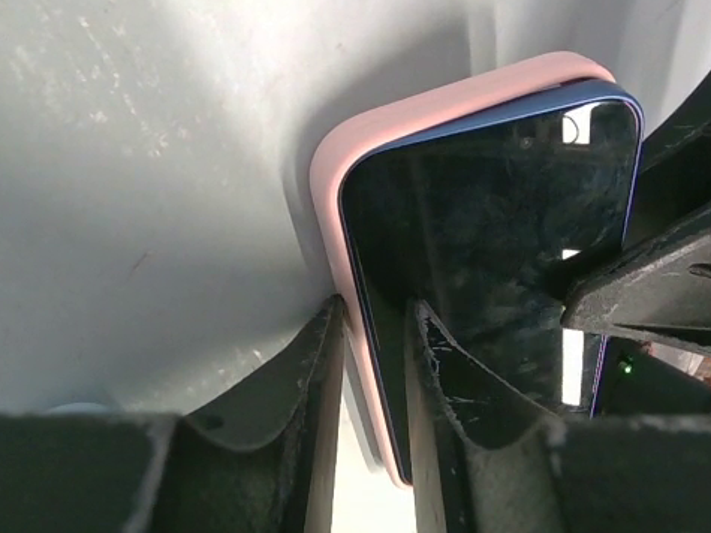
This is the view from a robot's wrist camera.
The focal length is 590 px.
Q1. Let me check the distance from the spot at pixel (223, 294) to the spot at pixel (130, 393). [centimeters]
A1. 2.6 centimeters

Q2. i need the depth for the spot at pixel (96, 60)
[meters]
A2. 0.086 meters

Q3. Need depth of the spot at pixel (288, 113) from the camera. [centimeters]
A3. 11.6 centimeters

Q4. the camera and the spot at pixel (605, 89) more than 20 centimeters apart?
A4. No

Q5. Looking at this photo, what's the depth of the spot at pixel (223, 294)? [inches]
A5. 4.9 inches

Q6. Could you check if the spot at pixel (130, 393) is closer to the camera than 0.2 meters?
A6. Yes

